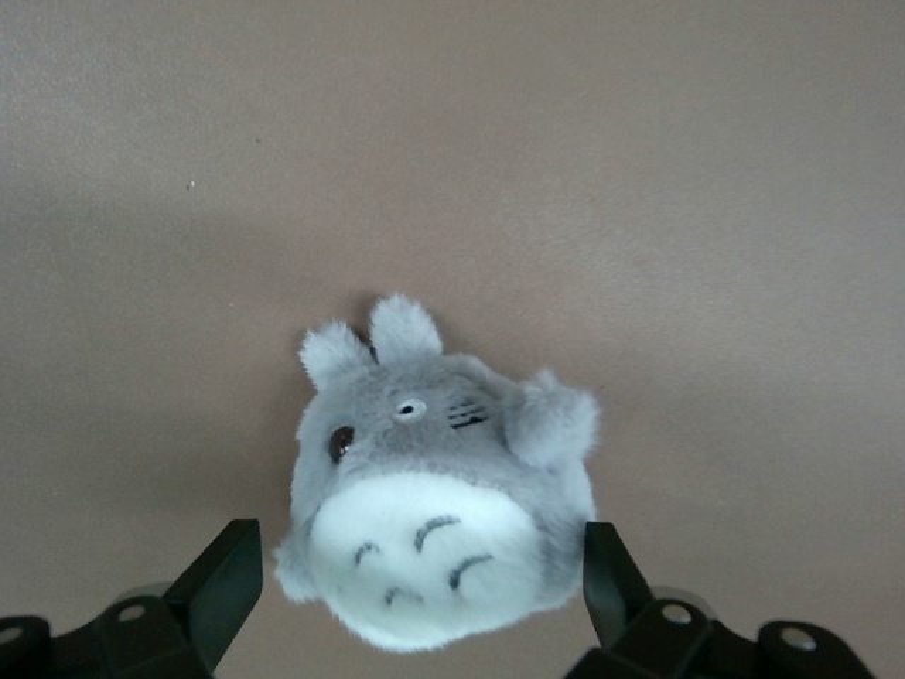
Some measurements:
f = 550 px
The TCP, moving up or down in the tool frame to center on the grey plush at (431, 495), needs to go 3.2 cm up.
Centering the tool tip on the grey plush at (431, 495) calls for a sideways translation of 0.5 cm right.
